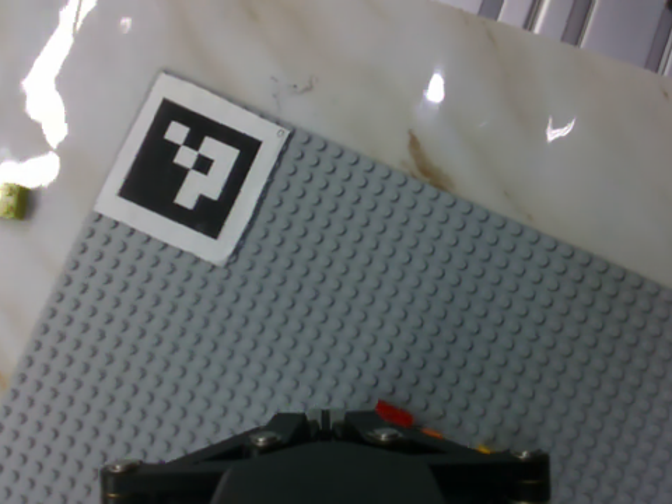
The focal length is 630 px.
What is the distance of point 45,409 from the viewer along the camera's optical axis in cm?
28.4

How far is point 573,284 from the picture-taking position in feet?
0.920

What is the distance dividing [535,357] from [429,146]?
0.105m

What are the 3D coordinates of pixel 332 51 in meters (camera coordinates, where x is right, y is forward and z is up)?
(-0.002, 0.293, 0.093)

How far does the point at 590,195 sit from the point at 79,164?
23.3cm

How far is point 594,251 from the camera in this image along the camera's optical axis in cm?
28.3

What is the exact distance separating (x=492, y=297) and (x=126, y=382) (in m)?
0.167

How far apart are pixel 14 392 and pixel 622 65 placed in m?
0.312

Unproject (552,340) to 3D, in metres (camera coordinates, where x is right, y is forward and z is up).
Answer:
(0.095, 0.277, -0.039)

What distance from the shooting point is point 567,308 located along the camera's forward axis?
27.9cm

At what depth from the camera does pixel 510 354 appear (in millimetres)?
279

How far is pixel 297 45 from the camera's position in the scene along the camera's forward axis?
29.4 cm

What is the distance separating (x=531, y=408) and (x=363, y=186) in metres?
0.122

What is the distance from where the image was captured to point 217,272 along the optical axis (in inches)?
11.26

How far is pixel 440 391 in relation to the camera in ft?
0.914

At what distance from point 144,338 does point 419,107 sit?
16.3 cm

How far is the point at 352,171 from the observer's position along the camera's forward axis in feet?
0.945

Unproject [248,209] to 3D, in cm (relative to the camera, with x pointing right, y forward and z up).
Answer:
(-4.0, 28.7, 1.9)
